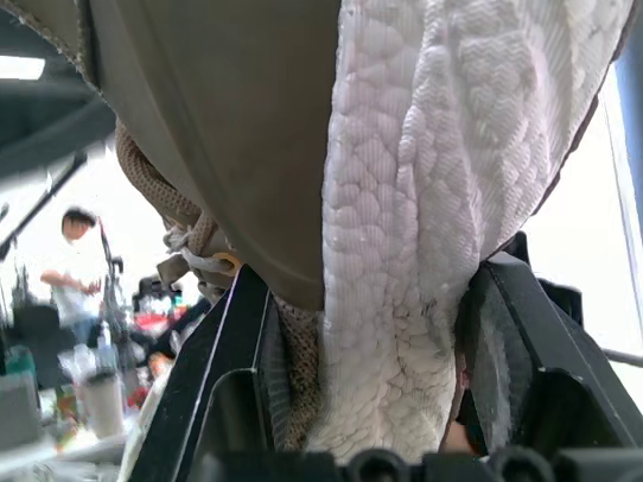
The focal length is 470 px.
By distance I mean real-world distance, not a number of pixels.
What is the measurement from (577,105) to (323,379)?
63 millimetres

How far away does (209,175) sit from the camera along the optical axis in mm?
70

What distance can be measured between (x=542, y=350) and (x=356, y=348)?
30mm

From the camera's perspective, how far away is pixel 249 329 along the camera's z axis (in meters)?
0.069

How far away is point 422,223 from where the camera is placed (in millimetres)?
69

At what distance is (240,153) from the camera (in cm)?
6.9

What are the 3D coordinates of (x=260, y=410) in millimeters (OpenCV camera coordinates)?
(-9, 24, 66)

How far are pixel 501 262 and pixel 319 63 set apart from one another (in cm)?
4.4

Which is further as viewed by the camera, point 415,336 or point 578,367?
point 415,336

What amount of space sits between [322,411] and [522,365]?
40mm

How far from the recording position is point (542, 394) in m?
0.063

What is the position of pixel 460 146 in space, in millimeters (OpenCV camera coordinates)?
(20, -13, 64)

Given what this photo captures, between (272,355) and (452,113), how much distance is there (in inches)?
1.72

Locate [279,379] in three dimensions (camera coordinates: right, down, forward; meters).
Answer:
(-0.007, 0.022, 0.075)

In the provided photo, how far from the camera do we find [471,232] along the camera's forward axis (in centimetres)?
7.1

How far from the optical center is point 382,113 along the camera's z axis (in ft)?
0.202

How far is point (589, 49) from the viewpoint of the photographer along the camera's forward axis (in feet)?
0.217

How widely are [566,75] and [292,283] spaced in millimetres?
52

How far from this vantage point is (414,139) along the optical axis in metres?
0.063

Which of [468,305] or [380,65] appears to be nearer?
[380,65]
